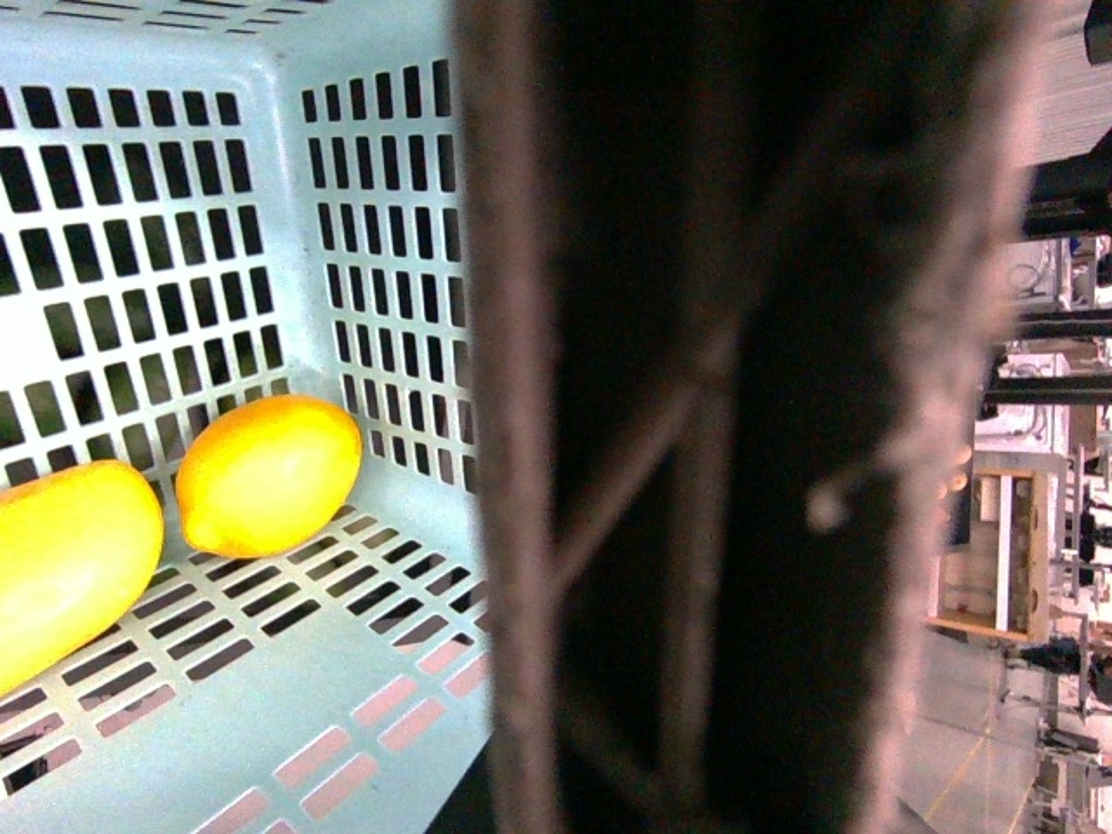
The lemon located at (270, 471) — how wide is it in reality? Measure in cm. 8 cm
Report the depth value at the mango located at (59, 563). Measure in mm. 237 mm
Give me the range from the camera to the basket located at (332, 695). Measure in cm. 26 cm
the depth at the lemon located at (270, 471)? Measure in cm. 29 cm
